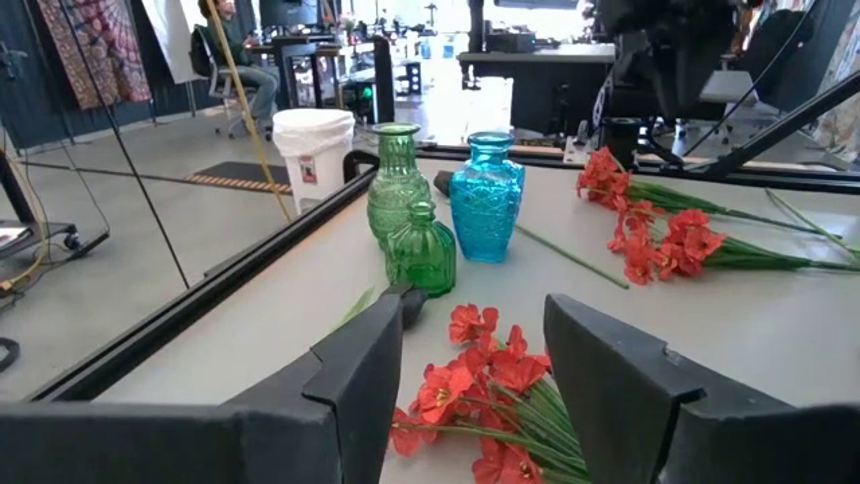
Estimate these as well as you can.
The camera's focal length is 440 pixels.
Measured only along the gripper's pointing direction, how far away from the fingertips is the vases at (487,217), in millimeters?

About 321 millimeters

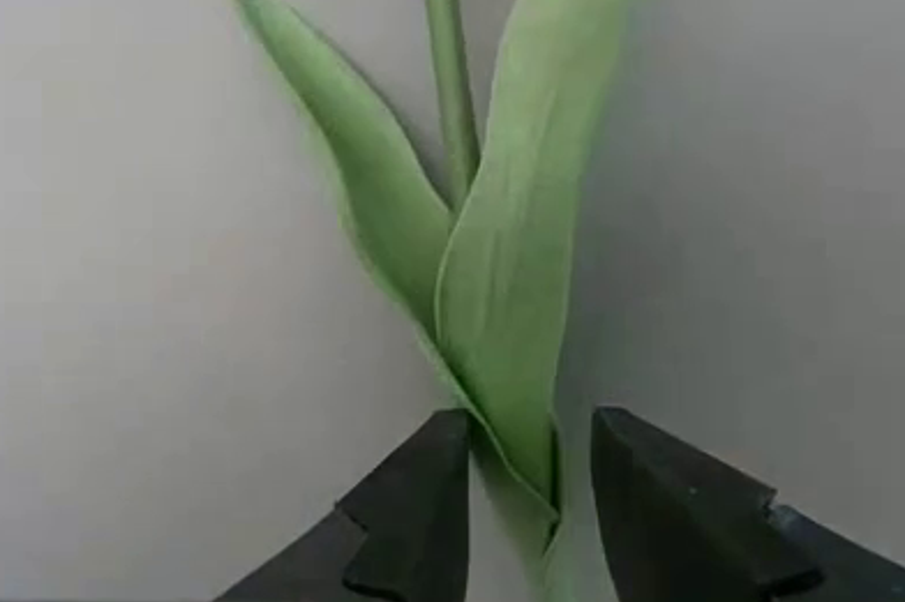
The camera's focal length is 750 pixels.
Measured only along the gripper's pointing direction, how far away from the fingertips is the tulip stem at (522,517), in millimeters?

About 10 millimeters

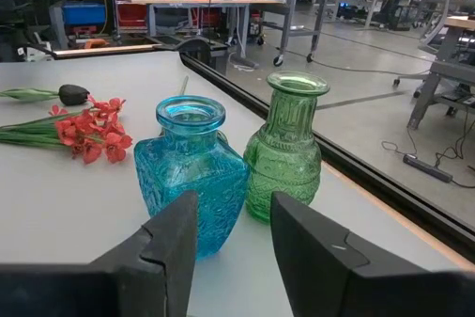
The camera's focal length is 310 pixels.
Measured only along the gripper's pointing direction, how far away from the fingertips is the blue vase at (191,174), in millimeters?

About 80 millimeters

